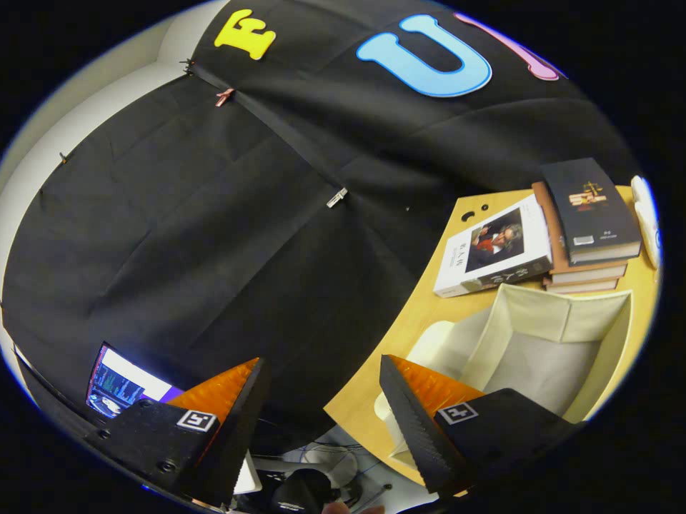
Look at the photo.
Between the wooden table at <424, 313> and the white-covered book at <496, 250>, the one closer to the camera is the white-covered book.
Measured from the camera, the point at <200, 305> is twenty-six inches away.
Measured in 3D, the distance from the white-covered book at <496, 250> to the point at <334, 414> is twenty-two inches.
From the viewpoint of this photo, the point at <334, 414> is eighteen inches away.
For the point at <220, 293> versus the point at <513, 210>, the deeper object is the point at <220, 293>.
